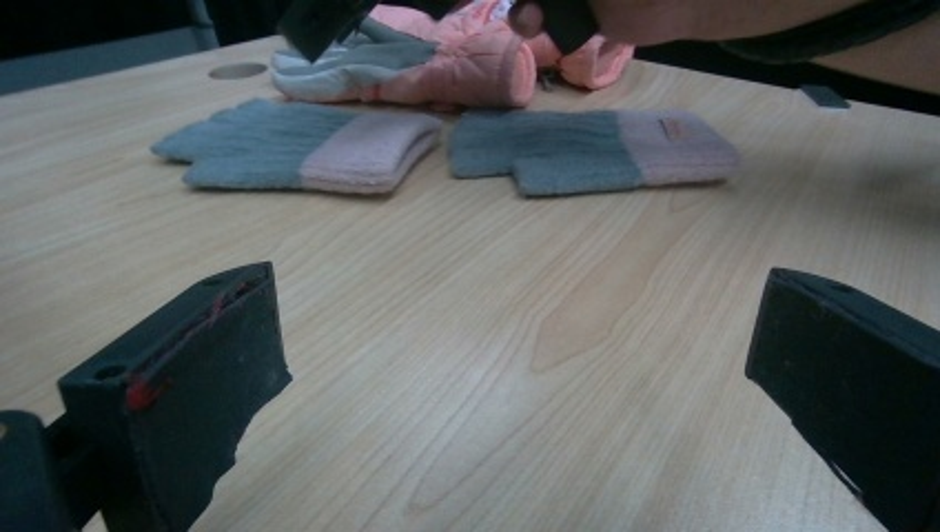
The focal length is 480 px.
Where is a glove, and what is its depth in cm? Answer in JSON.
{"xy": [269, 145], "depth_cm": 27.7}
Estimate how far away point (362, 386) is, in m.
0.157
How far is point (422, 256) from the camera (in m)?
0.212
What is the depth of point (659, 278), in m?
0.200
